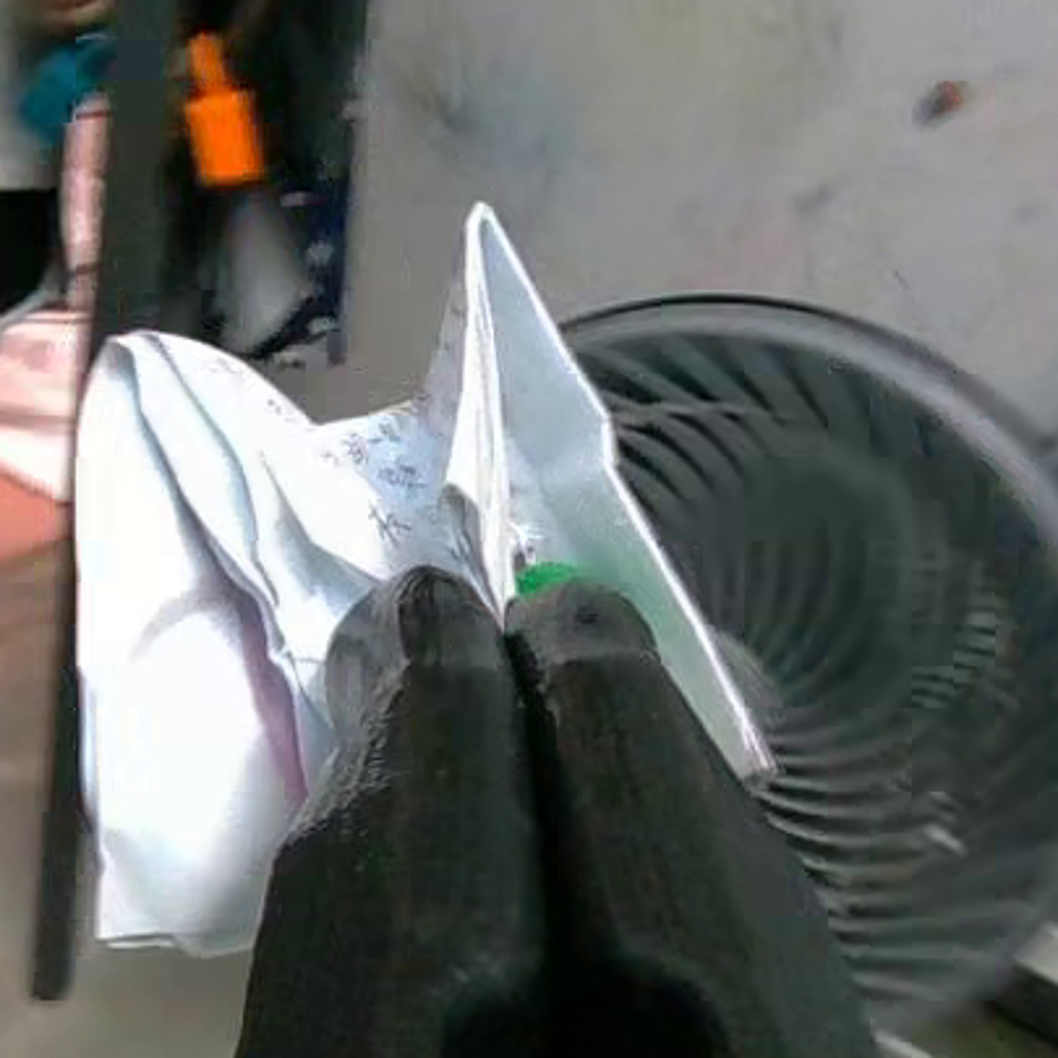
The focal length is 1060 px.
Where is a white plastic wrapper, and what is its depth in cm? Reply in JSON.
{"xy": [239, 523], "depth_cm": 12.2}
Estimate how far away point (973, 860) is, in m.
0.327
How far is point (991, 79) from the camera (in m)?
0.925
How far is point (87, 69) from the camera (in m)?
0.591
